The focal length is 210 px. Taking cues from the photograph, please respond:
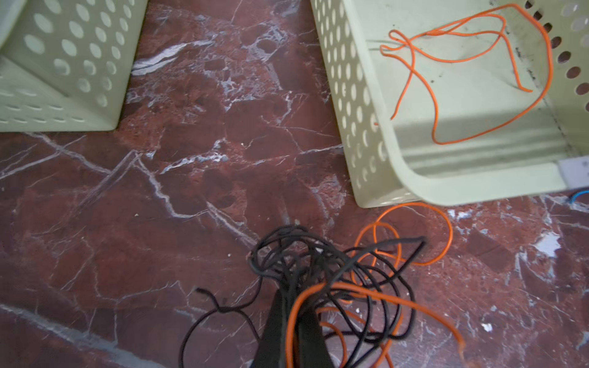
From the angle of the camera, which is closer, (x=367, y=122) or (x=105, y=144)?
(x=367, y=122)

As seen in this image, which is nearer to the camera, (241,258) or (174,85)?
(241,258)

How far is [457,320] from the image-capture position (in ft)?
0.464

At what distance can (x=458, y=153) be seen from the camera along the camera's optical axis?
17.1 cm

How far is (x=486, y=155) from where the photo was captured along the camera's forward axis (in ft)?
0.558

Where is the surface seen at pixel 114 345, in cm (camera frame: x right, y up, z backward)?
(-12.0, -10.2, -13.8)

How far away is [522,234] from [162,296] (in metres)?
0.271

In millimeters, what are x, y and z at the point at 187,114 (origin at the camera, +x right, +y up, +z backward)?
(-95, 57, -186)

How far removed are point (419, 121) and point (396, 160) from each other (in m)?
0.125

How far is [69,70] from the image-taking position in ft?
0.453

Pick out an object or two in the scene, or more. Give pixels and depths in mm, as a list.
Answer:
- green basket (446, 191): 80 mm

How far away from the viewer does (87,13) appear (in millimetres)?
149

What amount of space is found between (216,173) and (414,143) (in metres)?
0.167

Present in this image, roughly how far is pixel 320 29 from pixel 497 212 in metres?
0.206

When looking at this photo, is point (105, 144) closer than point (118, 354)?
No

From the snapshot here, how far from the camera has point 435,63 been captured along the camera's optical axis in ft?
0.641

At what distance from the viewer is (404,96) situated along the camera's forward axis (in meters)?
0.185

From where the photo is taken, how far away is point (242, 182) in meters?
0.169
